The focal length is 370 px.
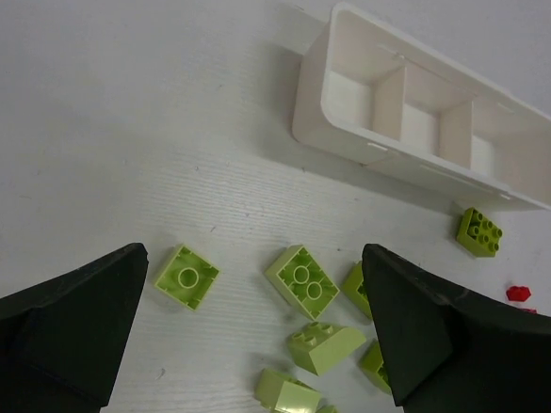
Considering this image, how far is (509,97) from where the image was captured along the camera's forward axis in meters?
0.34

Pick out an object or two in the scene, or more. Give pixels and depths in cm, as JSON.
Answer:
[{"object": "green bricks", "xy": [302, 281], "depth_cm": 26.7}]

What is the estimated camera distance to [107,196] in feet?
0.78

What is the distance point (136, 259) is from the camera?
0.14m

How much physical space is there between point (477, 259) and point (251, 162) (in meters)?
0.27

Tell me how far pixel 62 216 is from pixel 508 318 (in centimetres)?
23.4

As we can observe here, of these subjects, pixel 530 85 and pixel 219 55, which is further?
pixel 530 85

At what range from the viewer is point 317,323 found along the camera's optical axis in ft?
0.92

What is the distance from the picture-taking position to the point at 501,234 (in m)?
0.37

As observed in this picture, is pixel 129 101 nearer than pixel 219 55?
Yes

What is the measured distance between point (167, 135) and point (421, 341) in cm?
21.9

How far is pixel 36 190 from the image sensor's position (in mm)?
220

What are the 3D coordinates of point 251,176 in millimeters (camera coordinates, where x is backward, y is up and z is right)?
(-284, 23, -18)

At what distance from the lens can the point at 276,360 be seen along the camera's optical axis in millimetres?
273

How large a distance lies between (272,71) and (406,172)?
0.14 metres

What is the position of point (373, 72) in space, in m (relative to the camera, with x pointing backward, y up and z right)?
(-0.328, 0.119, 0.087)

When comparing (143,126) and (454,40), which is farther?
(454,40)

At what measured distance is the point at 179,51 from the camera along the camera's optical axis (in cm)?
27.2
